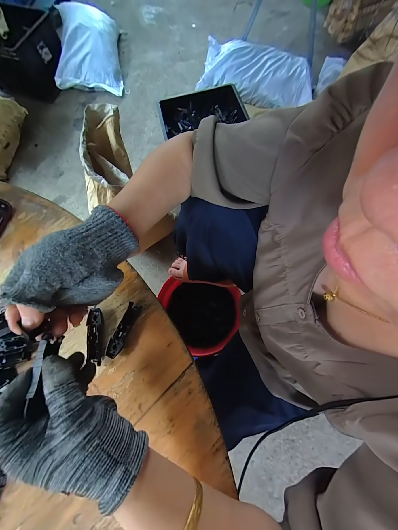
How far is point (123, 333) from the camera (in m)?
0.258
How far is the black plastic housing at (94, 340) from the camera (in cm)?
26.2
